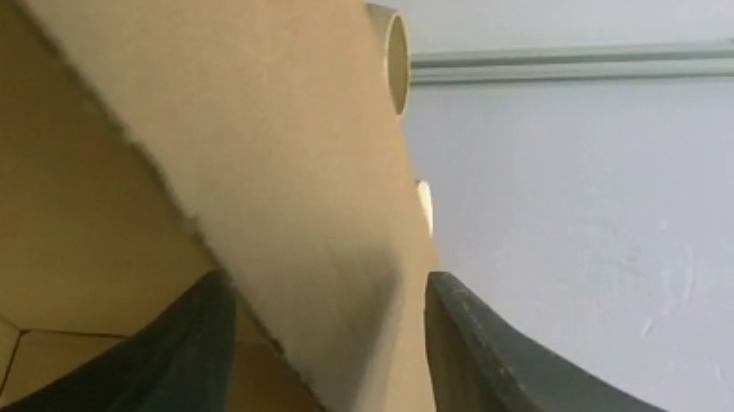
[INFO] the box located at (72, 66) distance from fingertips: 106 mm.
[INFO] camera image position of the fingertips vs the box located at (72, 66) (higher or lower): Lower.
